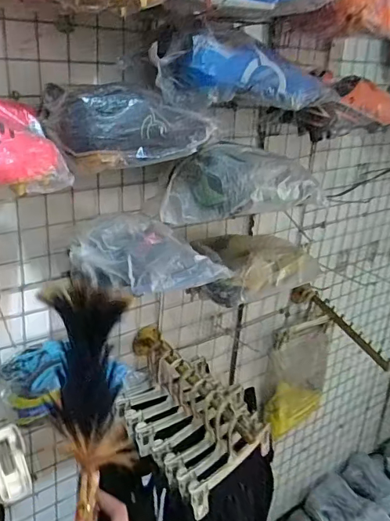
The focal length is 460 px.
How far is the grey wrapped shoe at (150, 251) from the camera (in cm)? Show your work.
Edges: (75, 229), (229, 278)
True span across the view: about 25.9 cm
Span in the image = sqrt((229 - 75)^2 + (278 - 229)^2) = 162 px
Depth = focal length * true span / span in the image = 460 * 25.9 / 162 = 73.5 cm
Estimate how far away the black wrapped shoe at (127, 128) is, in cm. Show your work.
Edges: (43, 127), (217, 127)
True span across the view: about 24.8 cm
Span in the image = 217 - 43 = 174 px
Depth = focal length * true span / span in the image = 460 * 24.8 / 174 = 65.6 cm
